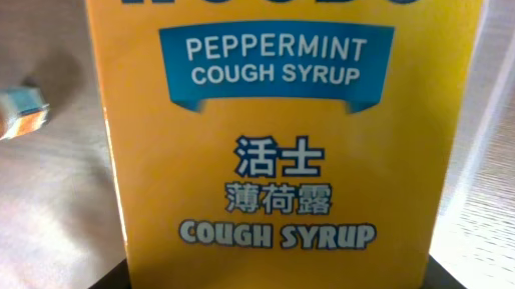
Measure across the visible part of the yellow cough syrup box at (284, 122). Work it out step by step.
Actual span ≈ 5.4 cm
Edge pixels: (107, 122), (455, 122)
Span in the image = 455 - 107 = 348 px
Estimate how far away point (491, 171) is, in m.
0.23
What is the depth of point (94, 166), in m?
0.31
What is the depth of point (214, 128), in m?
0.05
